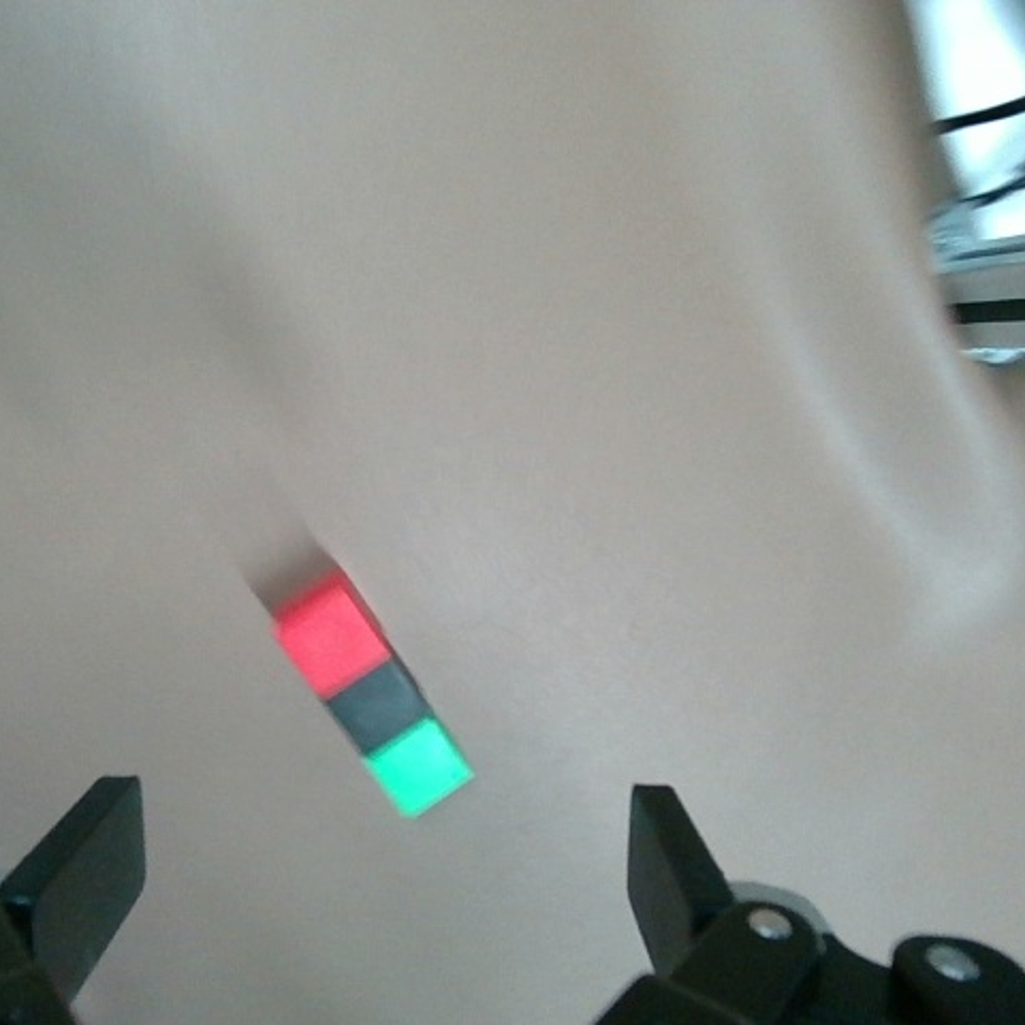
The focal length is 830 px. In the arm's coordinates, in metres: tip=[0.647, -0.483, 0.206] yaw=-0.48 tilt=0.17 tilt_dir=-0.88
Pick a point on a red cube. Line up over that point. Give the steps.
Red cube: pixel (323, 633)
Spot straight below the gripper: (345, 598)
Offset right in the picture ≈ -0.010 m
Offset up in the picture ≈ -0.014 m
Picture right, in the arm's axes = (cos(yaw), sin(yaw)) = (cos(-0.48), sin(-0.48)) = (0.887, -0.462)
Picture up, in the arm's axes = (-sin(yaw), cos(yaw)) = (0.462, 0.887)
Move = offset right × picture right + offset up × picture up = -0.010 × (0.887, -0.462) + (-0.014) × (0.462, 0.887) = (-0.015, -0.008) m
New position = tip + move = (0.647, -0.483) + (-0.015, -0.008) = (0.632, -0.491) m
Length of the move = √((-0.015)² + (-0.008)²) = 0.017 m
Lined up already (within 0.02 m)? 0.017 < 0.02, so yes
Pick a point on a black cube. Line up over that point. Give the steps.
Black cube: pixel (374, 701)
Spot straight below the gripper: (345, 598)
Offset right in the picture ≈ 0.012 m
Offset up in the picture ≈ -0.048 m
Picture right, in the arm's axes = (cos(yaw), sin(yaw)) = (cos(-0.48), sin(-0.48)) = (0.887, -0.462)
Picture up, in the arm's axes = (-sin(yaw), cos(yaw)) = (0.462, 0.887)
Move = offset right × picture right + offset up × picture up = 0.012 × (0.887, -0.462) + (-0.048) × (0.462, 0.887) = (-0.012, -0.048) m
New position = tip + move = (0.647, -0.483) + (-0.012, -0.048) = (0.635, -0.531) m
Length of the move = √((-0.012)² + (-0.048)²) = 0.049 m
Lined up already (within 0.02 m)? 0.049 ≥ 0.02, so no
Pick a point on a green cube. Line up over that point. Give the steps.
Green cube: pixel (423, 771)
Spot straight below the gripper: (345, 598)
Offset right in the picture ≈ 0.033 m
Offset up in the picture ≈ -0.084 m
Picture right, in the arm's axes = (cos(yaw), sin(yaw)) = (cos(-0.48), sin(-0.48)) = (0.887, -0.462)
Picture up, in the arm's axes = (-sin(yaw), cos(yaw)) = (0.462, 0.887)
Move = offset right × picture right + offset up × picture up = 0.033 × (0.887, -0.462) + (-0.084) × (0.462, 0.887) = (-0.010, -0.090) m
New position = tip + move = (0.647, -0.483) + (-0.010, -0.090) = (0.637, -0.573) m
Length of the move = √((-0.010)² + (-0.090)²) = 0.091 m
Lined up already (within 0.02 m)? 0.091 ≥ 0.02, so no
